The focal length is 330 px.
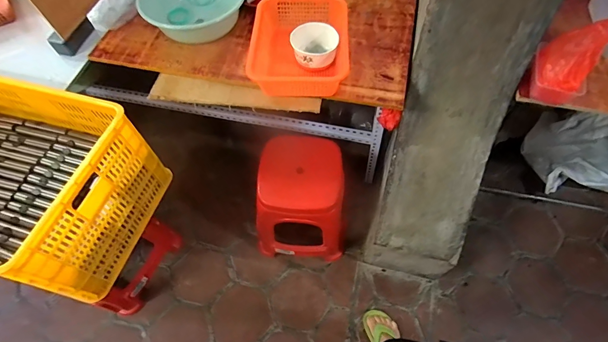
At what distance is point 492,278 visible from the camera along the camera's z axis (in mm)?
1276

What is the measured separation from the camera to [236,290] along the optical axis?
1.29m

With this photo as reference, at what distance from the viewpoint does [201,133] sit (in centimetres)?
155.9

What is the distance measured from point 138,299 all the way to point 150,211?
42.3cm

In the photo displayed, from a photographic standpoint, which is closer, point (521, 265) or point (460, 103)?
point (460, 103)

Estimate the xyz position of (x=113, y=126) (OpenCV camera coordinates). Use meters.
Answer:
(-0.438, -0.103, 0.789)

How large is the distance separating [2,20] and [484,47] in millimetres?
1380

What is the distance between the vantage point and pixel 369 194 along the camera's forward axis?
1431mm

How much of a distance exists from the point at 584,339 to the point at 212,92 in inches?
58.98

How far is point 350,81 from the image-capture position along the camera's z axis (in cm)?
91.1

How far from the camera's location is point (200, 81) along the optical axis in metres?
0.95

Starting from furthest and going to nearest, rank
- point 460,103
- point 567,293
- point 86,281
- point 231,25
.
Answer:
point 567,293
point 231,25
point 460,103
point 86,281

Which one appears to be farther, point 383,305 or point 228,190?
point 228,190

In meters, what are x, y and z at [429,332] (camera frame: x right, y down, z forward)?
(0.452, 0.582, 1.181)

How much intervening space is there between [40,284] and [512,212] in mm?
1585

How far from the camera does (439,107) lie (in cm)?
93.4

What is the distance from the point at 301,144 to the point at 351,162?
44.9 cm

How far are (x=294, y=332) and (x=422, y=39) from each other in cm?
105.8

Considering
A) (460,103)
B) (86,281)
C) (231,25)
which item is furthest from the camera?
(231,25)

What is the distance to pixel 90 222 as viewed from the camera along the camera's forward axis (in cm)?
78.6

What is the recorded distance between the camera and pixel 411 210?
3.406 feet

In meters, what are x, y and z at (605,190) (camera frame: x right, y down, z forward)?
(1.246, 0.079, 1.324)

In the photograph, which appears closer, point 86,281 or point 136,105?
point 86,281
